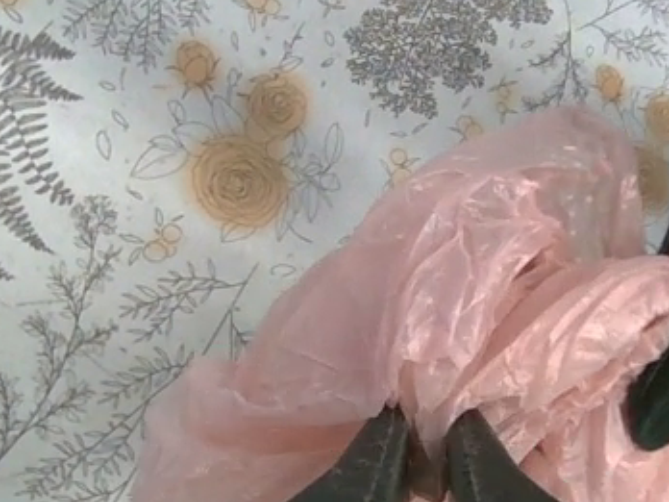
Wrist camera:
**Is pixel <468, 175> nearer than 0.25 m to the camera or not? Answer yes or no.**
yes

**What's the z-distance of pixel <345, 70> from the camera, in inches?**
15.9 in

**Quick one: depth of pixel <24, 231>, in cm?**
34.8 cm

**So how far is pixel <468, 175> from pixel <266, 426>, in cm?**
5.7 cm

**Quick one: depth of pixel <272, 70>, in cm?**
39.3 cm

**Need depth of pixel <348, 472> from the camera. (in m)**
0.107 m

